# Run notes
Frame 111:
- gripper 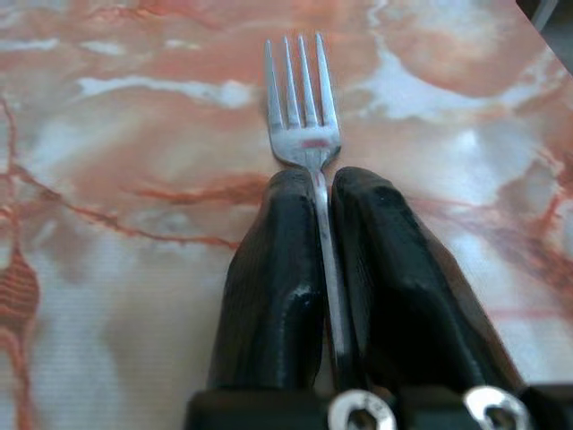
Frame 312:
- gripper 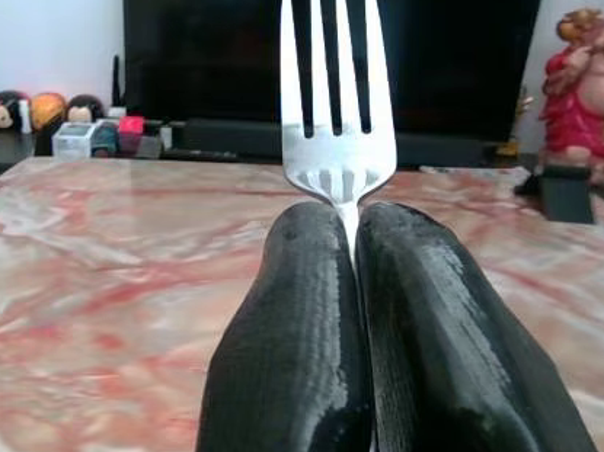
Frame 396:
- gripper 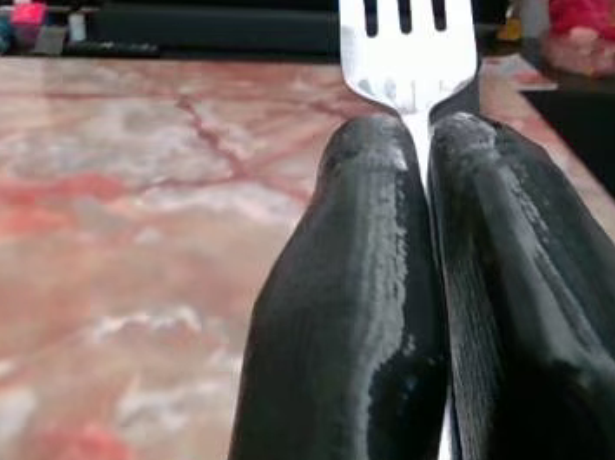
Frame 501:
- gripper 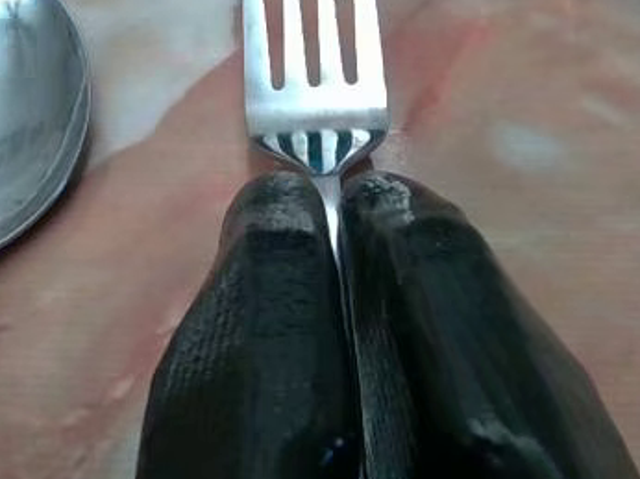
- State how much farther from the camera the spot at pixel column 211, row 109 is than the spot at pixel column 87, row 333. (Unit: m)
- 0.027 m
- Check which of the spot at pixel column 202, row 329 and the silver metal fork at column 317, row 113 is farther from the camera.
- the silver metal fork at column 317, row 113
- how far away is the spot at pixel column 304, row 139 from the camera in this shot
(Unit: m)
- 0.132 m
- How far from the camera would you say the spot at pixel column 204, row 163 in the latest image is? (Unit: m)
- 0.122 m
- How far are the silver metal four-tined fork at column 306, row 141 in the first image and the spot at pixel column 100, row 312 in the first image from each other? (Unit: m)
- 0.077 m
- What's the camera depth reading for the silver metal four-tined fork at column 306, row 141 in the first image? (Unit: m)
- 0.119 m
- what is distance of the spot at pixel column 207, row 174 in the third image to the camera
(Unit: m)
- 0.565 m
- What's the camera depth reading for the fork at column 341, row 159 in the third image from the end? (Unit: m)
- 0.121 m
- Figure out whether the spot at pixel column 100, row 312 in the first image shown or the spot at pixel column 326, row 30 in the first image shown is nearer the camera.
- the spot at pixel column 100, row 312 in the first image shown
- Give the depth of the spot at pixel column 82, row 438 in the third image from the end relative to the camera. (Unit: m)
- 0.335 m
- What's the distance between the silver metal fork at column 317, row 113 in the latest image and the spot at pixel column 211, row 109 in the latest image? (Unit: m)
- 0.019 m
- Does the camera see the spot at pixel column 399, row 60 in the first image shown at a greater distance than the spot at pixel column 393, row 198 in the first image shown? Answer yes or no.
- yes
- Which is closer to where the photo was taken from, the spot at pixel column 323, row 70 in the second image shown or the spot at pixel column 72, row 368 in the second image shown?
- the spot at pixel column 323, row 70 in the second image shown
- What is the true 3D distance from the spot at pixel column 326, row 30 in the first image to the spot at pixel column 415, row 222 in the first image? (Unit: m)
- 0.109 m
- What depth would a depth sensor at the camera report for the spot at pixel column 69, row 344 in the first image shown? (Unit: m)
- 0.085 m
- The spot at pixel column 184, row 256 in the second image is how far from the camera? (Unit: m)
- 0.584 m
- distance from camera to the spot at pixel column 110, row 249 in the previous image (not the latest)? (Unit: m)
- 0.460 m
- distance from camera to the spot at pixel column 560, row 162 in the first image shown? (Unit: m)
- 0.110 m
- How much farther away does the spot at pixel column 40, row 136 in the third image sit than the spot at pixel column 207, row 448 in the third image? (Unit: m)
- 0.315 m
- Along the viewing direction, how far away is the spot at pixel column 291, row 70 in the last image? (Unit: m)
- 0.139 m
